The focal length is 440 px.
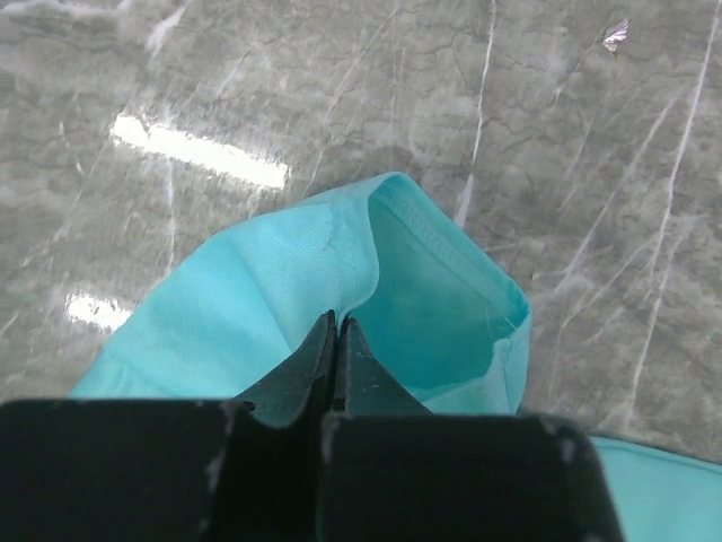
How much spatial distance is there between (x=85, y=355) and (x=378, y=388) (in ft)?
0.543

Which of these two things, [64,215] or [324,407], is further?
[64,215]

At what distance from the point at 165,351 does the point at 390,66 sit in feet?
0.509

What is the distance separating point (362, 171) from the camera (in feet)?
0.623

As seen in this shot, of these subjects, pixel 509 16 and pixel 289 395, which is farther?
pixel 509 16

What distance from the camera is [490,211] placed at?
19.8 centimetres

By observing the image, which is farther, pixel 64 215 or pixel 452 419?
pixel 64 215

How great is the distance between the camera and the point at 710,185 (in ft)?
0.673

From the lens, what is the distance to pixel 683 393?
0.737 ft

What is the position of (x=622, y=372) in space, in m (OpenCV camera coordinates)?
(0.132, 0.049, 0.219)

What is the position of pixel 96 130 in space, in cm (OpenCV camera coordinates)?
(-10.7, -5.8, 17.8)

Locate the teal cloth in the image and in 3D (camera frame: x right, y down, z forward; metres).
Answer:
[258, 282], at (-0.040, 0.004, 0.176)

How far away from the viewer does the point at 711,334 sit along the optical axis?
8.65 inches

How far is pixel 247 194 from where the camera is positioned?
18.7 centimetres

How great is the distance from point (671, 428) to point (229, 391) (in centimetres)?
22.5

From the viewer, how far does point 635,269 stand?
0.210 meters

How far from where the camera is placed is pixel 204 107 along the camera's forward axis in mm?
180

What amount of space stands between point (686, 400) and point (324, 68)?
9.48 inches
